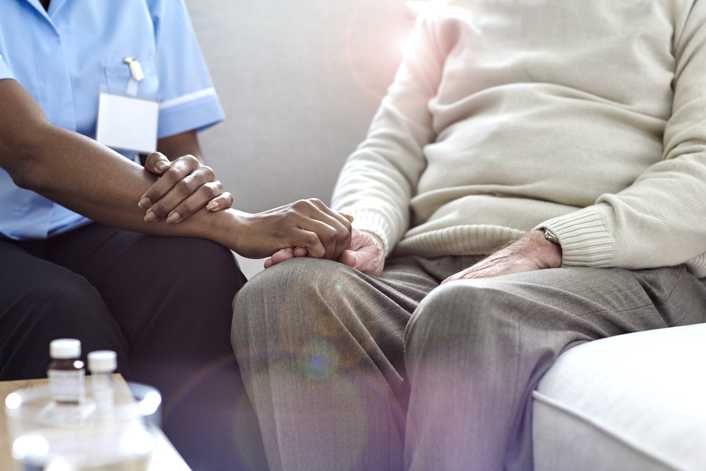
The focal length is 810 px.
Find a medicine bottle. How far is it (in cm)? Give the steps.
Pixel: (66, 371)
Opposite edges: (63, 338), (68, 404)
Size in pixels = sqrt((68 - 63)**2 + (404 - 338)**2) = 66 px
Actual size ~ 7.8 cm
Depth = focal length * actual size / size in pixels = 810 * 7.8 / 66 = 95.7 cm
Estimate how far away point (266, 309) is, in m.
1.28
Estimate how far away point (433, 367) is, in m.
1.14
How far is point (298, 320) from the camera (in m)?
1.27
